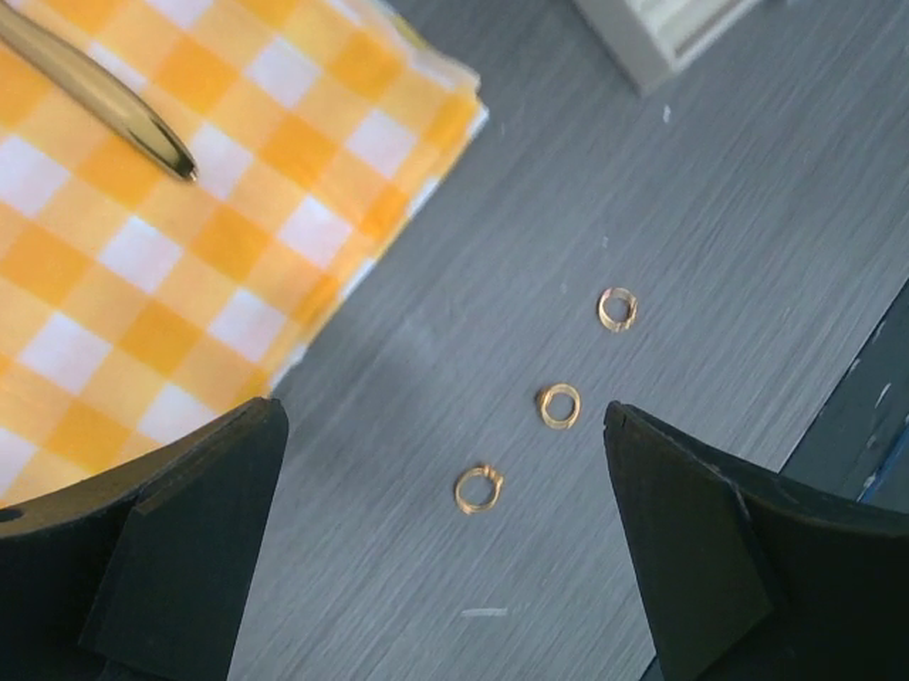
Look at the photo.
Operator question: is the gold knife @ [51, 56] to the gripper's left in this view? Yes.
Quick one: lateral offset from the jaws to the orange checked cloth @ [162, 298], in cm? Left by 11.9 centimeters.
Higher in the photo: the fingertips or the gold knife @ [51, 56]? The gold knife @ [51, 56].
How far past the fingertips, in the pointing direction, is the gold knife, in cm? 15.0 centimeters.
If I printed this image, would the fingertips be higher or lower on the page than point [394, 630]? Higher.
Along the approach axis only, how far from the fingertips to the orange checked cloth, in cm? 8.3 centimeters.
